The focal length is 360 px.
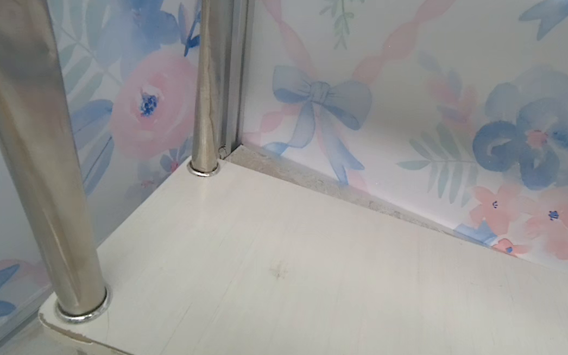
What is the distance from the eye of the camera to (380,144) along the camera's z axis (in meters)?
0.485

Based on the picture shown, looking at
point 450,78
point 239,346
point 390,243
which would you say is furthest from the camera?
point 450,78

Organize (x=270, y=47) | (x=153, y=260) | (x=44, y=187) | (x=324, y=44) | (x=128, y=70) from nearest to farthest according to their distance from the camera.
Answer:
(x=44, y=187) < (x=153, y=260) < (x=128, y=70) < (x=324, y=44) < (x=270, y=47)

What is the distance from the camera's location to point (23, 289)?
359 millimetres

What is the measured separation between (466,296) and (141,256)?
0.262m

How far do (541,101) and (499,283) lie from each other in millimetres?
203

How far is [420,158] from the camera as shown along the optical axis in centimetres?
46.8

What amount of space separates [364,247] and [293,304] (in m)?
0.089

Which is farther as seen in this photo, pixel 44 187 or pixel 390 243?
pixel 390 243

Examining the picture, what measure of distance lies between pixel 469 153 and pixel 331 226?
0.224 m

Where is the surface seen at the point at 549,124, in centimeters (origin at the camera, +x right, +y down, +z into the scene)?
(30.2, -5.6, 38.1)

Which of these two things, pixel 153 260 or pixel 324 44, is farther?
pixel 324 44

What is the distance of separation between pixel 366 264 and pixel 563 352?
0.164 meters

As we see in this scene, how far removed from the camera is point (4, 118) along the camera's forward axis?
0.163 meters

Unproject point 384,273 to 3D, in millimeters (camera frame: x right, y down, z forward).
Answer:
(87, 76, 302)

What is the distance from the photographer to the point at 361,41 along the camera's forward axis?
43.8cm

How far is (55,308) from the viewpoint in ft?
0.810

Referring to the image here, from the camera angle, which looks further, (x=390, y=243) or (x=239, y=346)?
(x=390, y=243)

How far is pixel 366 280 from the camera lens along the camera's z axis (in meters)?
0.292

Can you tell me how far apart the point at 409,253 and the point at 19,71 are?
29.6cm

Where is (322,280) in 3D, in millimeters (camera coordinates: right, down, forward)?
(32, 77, 289)

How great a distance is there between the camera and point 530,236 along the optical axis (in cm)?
44.5

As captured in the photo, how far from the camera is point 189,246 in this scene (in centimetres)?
29.9
